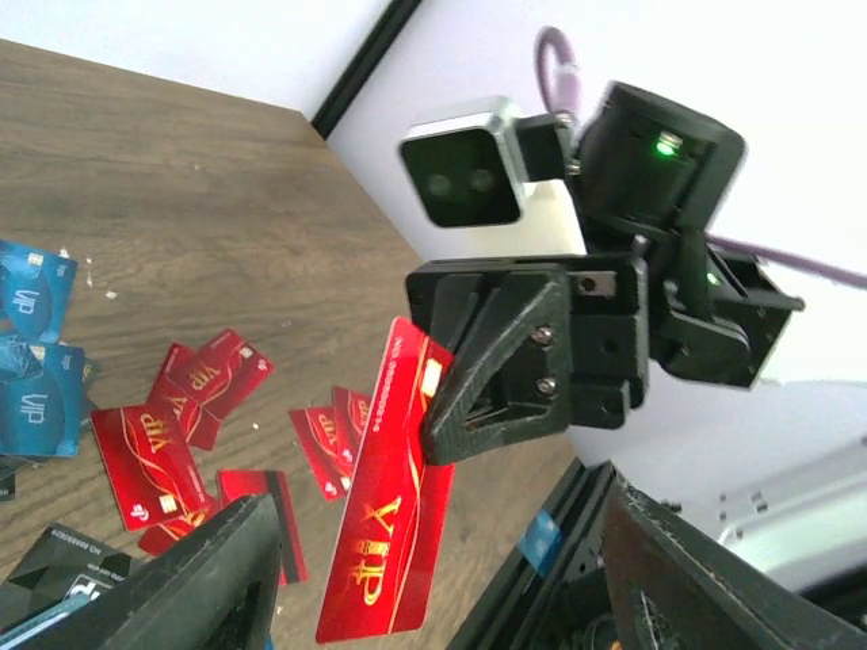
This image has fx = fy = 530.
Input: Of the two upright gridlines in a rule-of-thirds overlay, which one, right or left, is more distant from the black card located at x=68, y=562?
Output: right
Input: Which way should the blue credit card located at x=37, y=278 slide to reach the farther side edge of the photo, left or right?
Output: right
